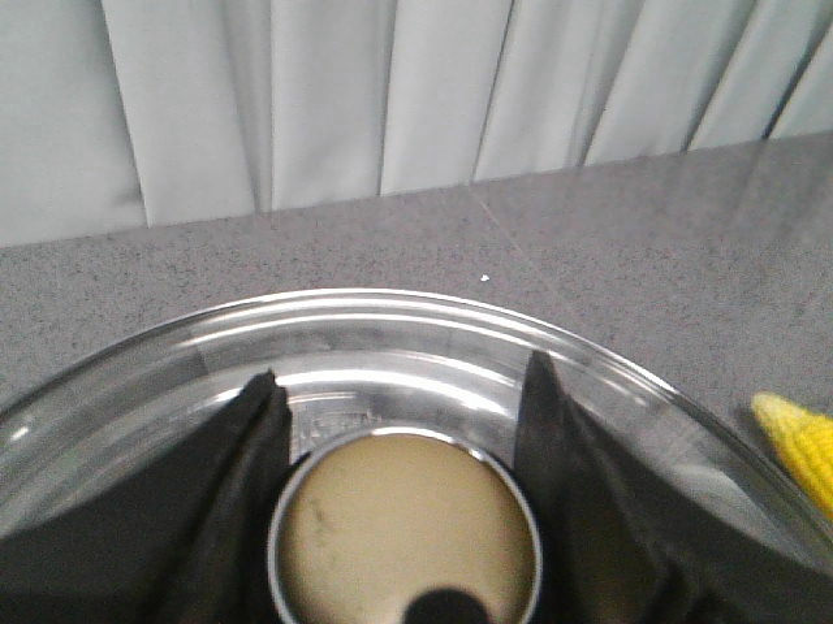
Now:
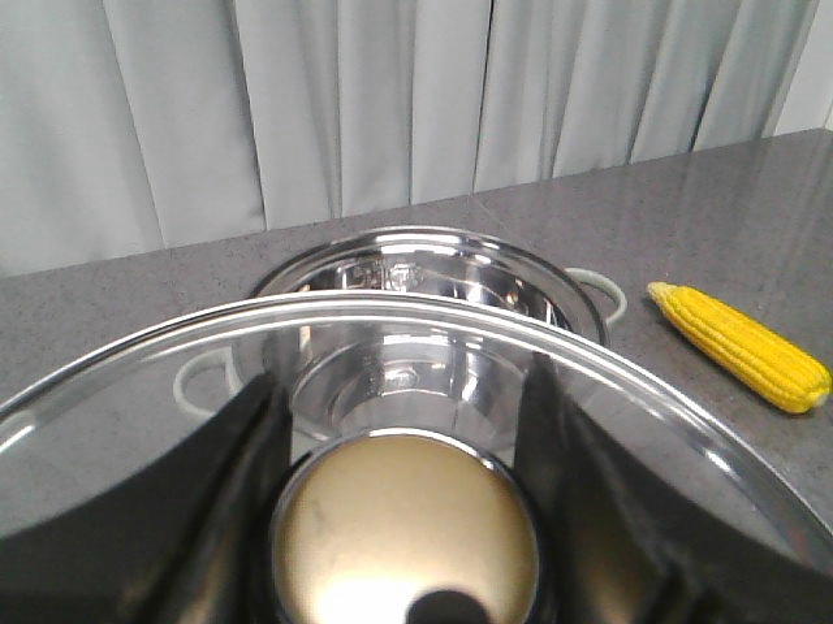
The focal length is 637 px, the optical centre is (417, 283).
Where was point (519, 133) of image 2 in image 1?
[550, 99]
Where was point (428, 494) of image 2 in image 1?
moved
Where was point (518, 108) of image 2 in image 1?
[554, 62]
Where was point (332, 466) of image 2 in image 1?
moved
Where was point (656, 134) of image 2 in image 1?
[733, 114]
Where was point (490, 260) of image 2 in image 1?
hidden
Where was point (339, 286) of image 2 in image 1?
hidden
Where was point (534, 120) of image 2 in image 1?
[573, 82]
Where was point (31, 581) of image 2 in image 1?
on the gripper
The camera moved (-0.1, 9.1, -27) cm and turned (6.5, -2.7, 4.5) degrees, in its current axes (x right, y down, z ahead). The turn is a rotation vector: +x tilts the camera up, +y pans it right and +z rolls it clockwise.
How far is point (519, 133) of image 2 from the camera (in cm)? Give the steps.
In image 1: (550, 99)
Lens distortion: small
Corrected for the turn = (550, 99) rotated by (-6.5, 2.7, -4.5) degrees = (566, 163)
Shift in x = 566 - 519 = 47 px
Pixels from centre = 566 - 417 = 149 px
Depth = (focal length · move right - pixels from centre · move ahead) / shift = (637 · (-0.1) - 149 · (-27)) / 47 = (-63.7 - (-4023)) / 47 = 3959.3 / 47 = 84.2 cm
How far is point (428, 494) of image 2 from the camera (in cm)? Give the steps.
In image 1: it moved, so can't triangulate
Estimated depth ≈ 9.8 cm
